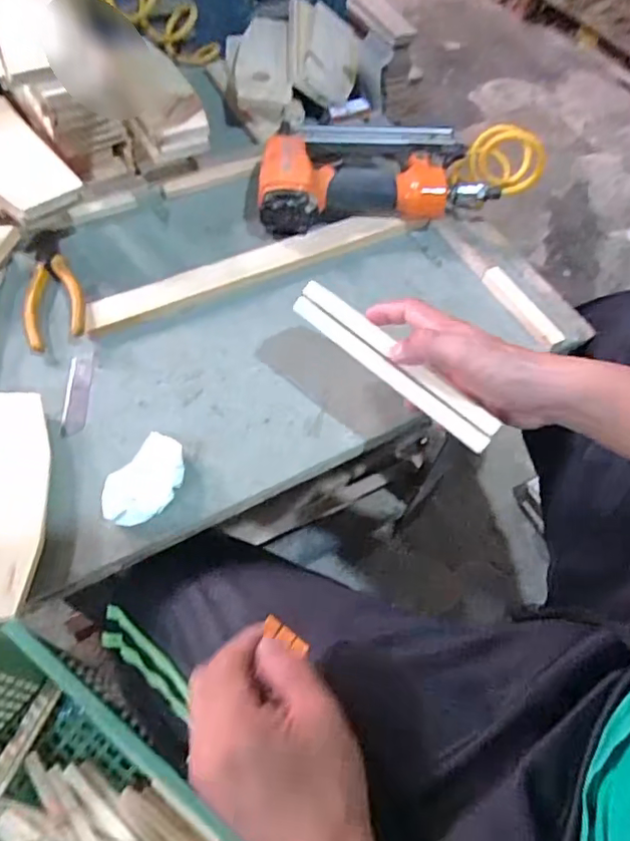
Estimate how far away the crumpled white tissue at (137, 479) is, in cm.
46.8
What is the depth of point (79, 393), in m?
0.514
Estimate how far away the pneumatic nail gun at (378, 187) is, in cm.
65.0
